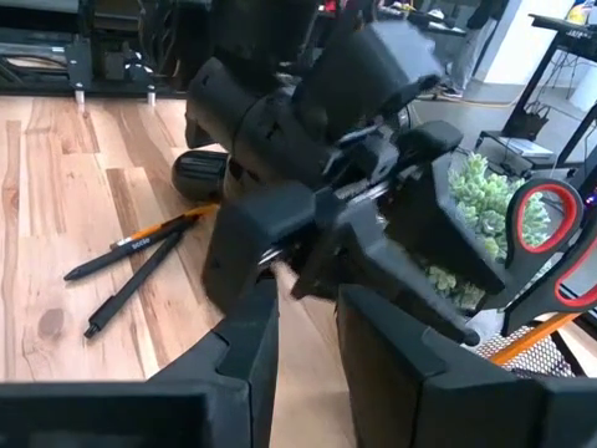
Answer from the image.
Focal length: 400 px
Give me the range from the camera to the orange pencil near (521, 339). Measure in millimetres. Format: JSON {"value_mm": 248}
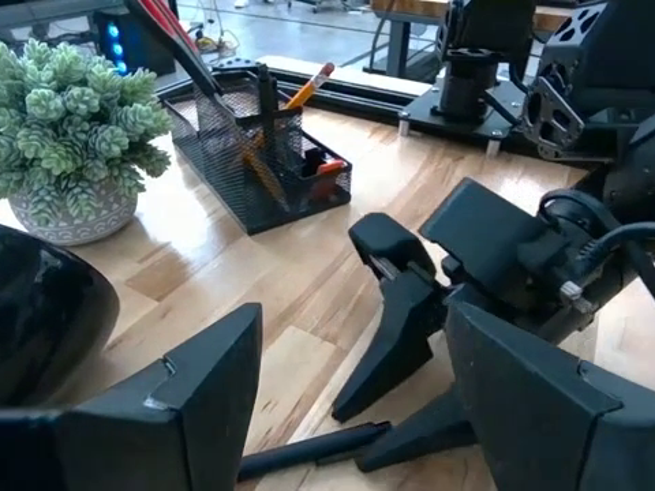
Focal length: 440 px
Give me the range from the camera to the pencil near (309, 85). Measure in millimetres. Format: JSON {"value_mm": 306}
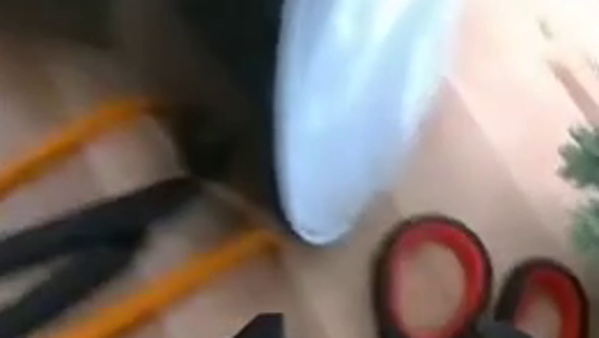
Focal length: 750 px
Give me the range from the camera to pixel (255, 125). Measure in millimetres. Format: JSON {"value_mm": 167}
